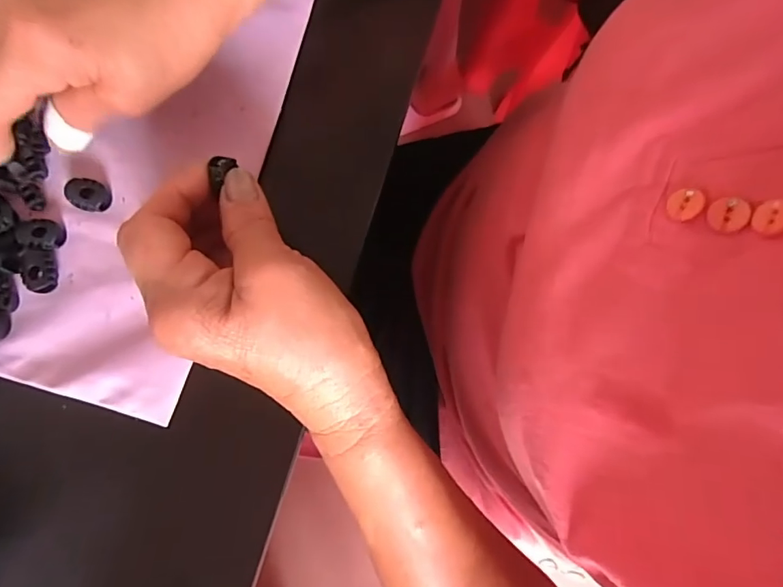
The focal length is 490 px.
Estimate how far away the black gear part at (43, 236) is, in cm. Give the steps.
Edges: (15, 230), (66, 236)
True span ~ 2.7 cm
Apparent span = sqrt((66 - 15)**2 + (236 - 230)**2) = 51 px
Distance from the camera = focal length * true span / apparent span = 490 * 2.7 / 51 = 25.9 cm
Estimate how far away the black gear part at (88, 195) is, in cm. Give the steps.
Edges: (63, 189), (112, 200)
True span ~ 2.7 cm
Apparent span = sqrt((112 - 63)**2 + (200 - 189)**2) = 50 px
Distance from the camera = focal length * true span / apparent span = 490 * 2.7 / 50 = 26.5 cm
